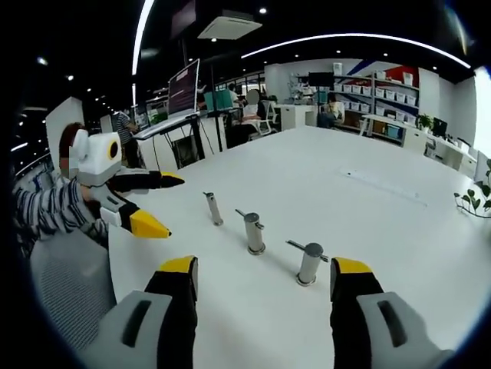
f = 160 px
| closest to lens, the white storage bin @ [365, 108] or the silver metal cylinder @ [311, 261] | The silver metal cylinder |
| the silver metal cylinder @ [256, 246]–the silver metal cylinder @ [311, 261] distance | 8.9 centimetres |
